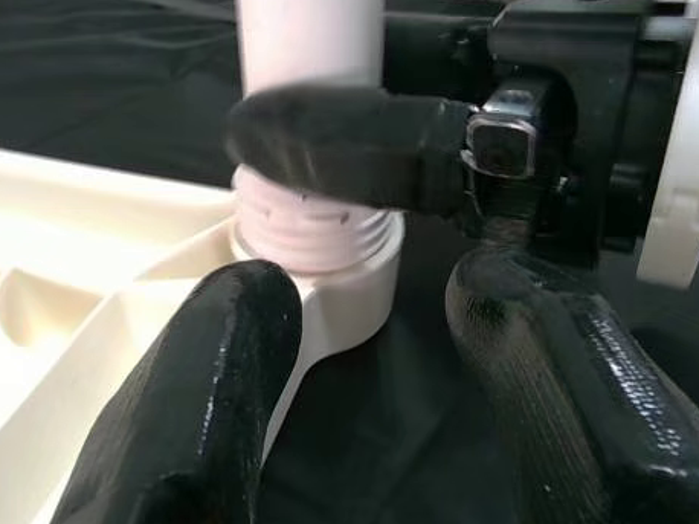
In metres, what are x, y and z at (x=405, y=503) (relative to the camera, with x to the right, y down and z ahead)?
(0.015, 0.066, 0.174)

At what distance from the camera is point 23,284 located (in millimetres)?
199

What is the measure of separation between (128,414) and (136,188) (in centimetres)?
16.9

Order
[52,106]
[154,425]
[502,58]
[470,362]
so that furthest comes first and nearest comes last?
[52,106], [502,58], [470,362], [154,425]

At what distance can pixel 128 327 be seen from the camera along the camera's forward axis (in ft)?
0.55

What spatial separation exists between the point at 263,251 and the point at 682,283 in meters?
0.11

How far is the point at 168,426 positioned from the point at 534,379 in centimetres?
3.9

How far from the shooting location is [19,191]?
0.23m

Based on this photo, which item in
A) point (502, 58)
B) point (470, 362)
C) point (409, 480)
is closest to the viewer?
point (470, 362)

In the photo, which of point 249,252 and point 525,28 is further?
point 249,252

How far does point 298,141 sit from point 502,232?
0.158 feet

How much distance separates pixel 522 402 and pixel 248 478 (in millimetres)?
32

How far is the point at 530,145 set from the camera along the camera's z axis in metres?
0.11

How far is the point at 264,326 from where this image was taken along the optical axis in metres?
0.08

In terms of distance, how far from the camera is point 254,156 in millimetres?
153

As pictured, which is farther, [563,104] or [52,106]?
[52,106]

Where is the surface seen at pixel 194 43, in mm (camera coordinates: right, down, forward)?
(-106, -150, 419)

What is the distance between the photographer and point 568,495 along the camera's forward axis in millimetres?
64

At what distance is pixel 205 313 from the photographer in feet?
0.24

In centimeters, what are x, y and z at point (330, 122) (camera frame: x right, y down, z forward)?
(-0.4, -3.0, 13.4)

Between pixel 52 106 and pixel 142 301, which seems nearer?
pixel 142 301

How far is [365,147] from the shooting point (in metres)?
0.13
